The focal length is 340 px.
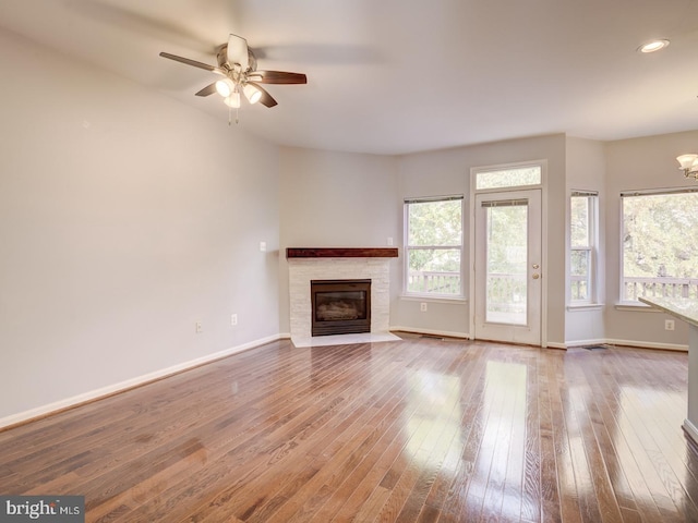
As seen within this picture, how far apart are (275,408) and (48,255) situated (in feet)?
6.66

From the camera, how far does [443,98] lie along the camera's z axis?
324cm

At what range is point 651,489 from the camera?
1.71 m

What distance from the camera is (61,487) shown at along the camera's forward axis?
5.66ft

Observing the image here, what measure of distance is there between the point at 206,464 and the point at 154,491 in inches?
11.0

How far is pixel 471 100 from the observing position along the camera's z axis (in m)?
3.28

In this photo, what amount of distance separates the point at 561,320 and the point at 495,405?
2.26 m

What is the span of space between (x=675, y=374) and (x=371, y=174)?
4.18 m

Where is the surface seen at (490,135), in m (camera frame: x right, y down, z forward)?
(1.78, -1.59, 4.27)

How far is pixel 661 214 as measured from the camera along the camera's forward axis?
14.1 ft

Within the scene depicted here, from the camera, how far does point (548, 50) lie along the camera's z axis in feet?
8.13

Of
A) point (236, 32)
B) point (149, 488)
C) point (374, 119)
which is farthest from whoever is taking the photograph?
point (374, 119)

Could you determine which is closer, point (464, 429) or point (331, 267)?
point (464, 429)

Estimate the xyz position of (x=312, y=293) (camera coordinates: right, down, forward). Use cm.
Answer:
(-53, 47, 489)

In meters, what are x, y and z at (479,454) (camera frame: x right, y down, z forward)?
(0.78, 1.15, 2.02)

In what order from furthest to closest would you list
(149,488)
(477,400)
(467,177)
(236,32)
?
1. (467,177)
2. (477,400)
3. (236,32)
4. (149,488)

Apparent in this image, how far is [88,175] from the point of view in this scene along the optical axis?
8.91ft

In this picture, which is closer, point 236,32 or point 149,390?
point 236,32

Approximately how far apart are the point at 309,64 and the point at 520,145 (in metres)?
3.10

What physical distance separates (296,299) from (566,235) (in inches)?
143

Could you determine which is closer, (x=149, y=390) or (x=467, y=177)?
(x=149, y=390)

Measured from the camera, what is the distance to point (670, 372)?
344 centimetres

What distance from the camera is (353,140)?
14.6ft
